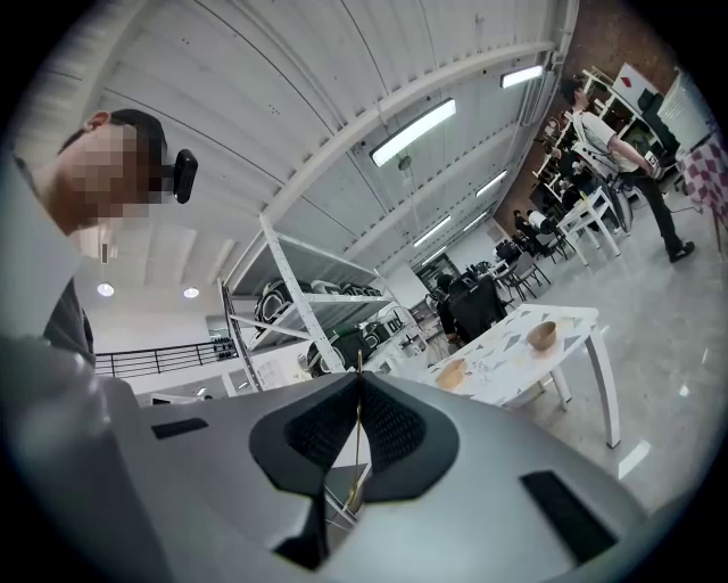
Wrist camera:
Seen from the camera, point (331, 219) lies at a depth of 2.5 metres.
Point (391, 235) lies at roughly 4.1 metres from the camera.
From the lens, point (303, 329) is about 1.2 metres away.
